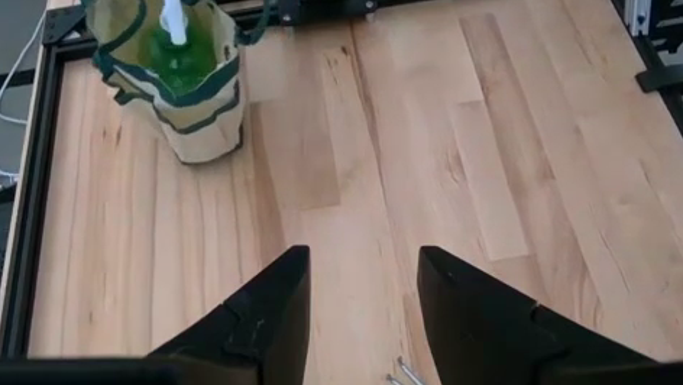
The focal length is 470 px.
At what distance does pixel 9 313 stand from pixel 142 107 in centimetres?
25.2

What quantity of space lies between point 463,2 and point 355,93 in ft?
0.651

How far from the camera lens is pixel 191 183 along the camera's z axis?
53.2 cm

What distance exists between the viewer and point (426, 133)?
1.775 ft

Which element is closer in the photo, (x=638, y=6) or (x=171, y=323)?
(x=171, y=323)

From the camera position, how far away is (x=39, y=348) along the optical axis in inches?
18.34

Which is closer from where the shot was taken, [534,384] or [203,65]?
[534,384]

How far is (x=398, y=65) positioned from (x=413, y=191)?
0.170 metres

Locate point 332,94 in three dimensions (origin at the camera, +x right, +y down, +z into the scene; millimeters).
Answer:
(-12, -119, 570)

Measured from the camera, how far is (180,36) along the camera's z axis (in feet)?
1.454

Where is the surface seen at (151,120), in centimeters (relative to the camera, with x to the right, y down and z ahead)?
(-20.1, -7.5, 48.5)

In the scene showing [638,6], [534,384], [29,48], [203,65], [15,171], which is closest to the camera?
[534,384]

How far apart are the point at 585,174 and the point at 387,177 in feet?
0.697

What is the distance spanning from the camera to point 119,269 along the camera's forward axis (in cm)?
49.6

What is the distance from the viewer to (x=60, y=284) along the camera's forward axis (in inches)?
19.39

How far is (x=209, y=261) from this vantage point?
0.494 meters

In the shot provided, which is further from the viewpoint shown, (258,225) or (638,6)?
(638,6)

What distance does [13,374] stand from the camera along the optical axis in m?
0.036

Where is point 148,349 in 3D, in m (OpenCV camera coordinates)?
(-0.193, 0.157, 0.461)

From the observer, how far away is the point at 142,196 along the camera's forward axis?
529mm

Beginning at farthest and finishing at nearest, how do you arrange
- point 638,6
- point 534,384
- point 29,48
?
point 29,48 → point 638,6 → point 534,384

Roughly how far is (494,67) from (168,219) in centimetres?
42.3

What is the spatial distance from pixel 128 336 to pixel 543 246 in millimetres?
431
